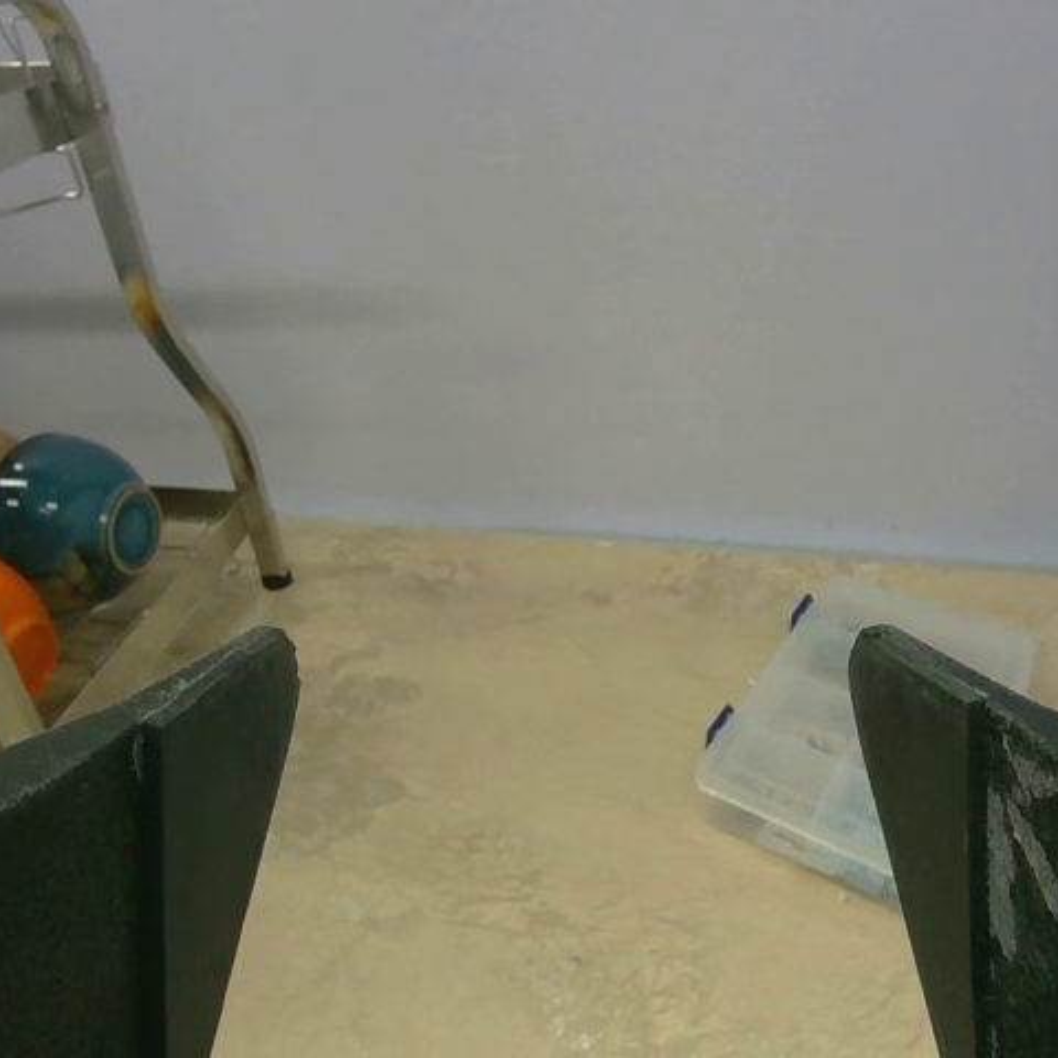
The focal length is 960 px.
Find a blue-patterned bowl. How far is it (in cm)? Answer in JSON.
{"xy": [67, 505], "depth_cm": 59.9}
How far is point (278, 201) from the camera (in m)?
0.70
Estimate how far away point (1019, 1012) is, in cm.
9.4
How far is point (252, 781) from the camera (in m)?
0.13
